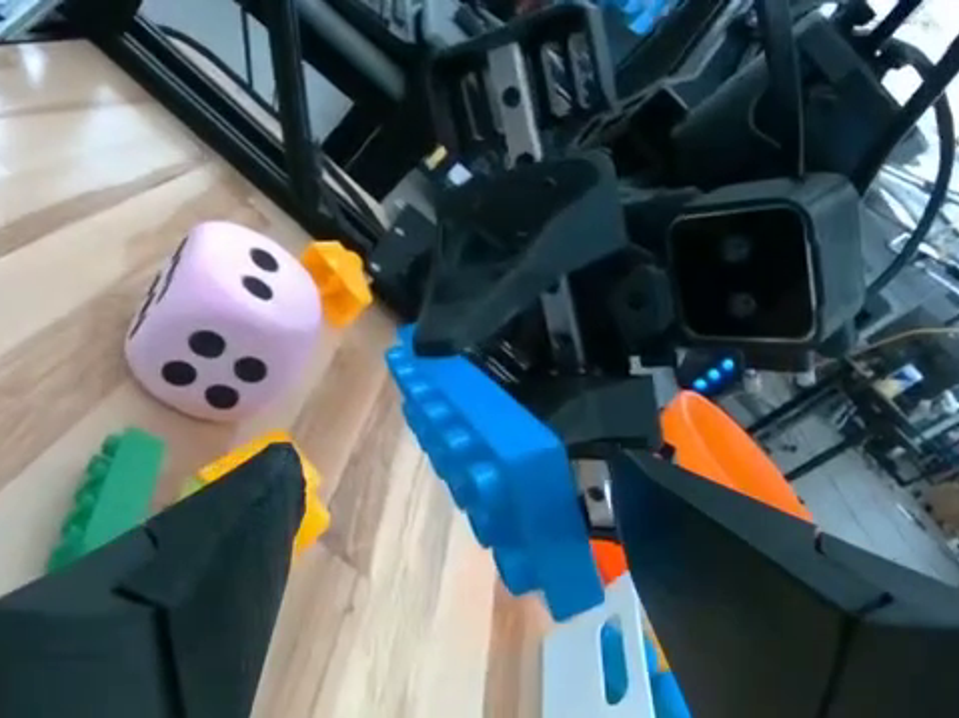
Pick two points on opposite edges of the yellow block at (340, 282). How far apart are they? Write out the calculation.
Physical span: about 6.5 cm
Endpoints: (323, 242), (355, 318)
Span in the image = sqrt((355 - 323)^2 + (318 - 242)^2) = 82 px
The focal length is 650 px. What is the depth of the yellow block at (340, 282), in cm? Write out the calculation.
Depth = focal length * physical span / span in the image = 650 * 6.5 / 82 = 51.5 cm
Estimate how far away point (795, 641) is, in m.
0.064
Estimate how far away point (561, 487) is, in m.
0.101
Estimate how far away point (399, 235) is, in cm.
64.5
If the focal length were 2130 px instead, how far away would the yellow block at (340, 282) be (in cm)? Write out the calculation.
Depth = focal length * physical span / span in the image = 2130 * 6.5 / 82 = 168.8 cm
